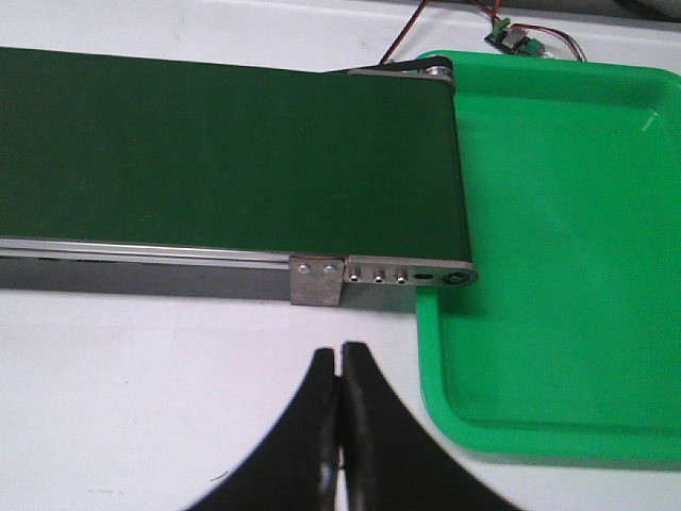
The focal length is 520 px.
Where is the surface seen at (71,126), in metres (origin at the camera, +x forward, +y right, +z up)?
(0.333, -0.167, 0.074)

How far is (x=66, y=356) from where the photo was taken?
332 millimetres

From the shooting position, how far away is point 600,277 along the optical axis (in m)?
0.39

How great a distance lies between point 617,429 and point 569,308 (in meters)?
0.08

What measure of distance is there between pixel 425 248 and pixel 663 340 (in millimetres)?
191

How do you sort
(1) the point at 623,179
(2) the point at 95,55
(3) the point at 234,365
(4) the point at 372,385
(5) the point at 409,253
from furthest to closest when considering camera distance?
1. (1) the point at 623,179
2. (2) the point at 95,55
3. (3) the point at 234,365
4. (5) the point at 409,253
5. (4) the point at 372,385

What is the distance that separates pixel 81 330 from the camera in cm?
34.1

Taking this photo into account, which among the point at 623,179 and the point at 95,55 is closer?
the point at 95,55

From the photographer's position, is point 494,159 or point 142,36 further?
point 142,36

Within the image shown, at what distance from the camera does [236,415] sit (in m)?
0.32

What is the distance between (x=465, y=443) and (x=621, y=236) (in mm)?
219

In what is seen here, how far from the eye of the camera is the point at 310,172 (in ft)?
1.09

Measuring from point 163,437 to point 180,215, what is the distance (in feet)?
0.43

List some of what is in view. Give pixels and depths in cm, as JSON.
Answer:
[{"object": "green belt", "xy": [214, 139], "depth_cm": 33.8}, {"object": "green tray", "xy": [564, 235], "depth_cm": 40.3}]

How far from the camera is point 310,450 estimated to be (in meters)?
0.07

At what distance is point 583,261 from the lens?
15.45 inches

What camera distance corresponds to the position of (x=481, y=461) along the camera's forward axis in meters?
0.32

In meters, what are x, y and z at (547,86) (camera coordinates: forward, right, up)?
(0.465, 0.185, 0.138)
